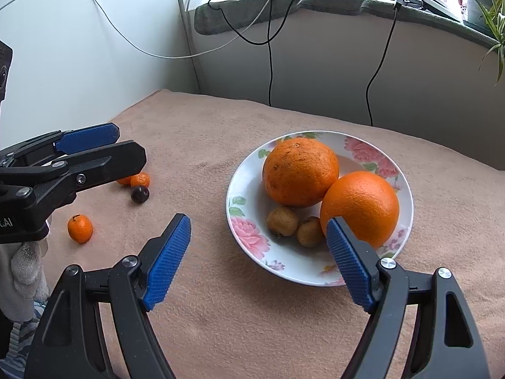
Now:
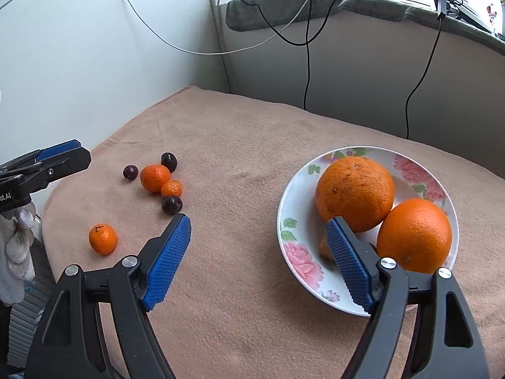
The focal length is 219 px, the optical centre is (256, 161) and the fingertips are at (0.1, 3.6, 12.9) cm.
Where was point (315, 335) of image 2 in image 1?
[266, 307]
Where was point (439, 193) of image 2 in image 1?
[391, 169]
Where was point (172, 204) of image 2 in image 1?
[138, 193]
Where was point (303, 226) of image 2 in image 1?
[252, 204]
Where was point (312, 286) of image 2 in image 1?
[258, 257]
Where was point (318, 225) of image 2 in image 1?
[267, 202]
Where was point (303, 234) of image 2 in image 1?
[252, 210]
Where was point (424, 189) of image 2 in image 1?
[376, 167]
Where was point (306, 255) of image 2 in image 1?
[253, 229]
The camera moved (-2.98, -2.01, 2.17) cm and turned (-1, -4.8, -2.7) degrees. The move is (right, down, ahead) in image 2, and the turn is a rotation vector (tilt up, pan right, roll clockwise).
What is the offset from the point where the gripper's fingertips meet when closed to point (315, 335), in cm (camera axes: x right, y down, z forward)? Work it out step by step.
Same point in image 1: (266, 307)
Lens distortion: too large to triangulate
Depth by eye ~ 12.3 cm
Right of the camera ~ 4.5 cm
Down from the camera ~ 13.3 cm
Offset = (right, down, depth) - fingertips = (4.5, 13.3, 12.3) - (0.1, 3.6, 12.9) = (4.4, 9.7, -0.6) cm
Between the fingers? no
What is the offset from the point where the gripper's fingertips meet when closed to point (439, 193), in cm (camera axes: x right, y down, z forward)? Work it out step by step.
Same point in image 1: (391, 169)
Lens distortion: too large to triangulate
Depth by eye ~ 16.2 cm
Right of the camera ~ 18.6 cm
Down from the camera ~ 3.3 cm
Offset = (right, down, depth) - fingertips = (18.6, 3.3, 16.2) - (0.1, 3.6, 12.9) = (18.5, -0.3, 3.3) cm
Between the fingers? no
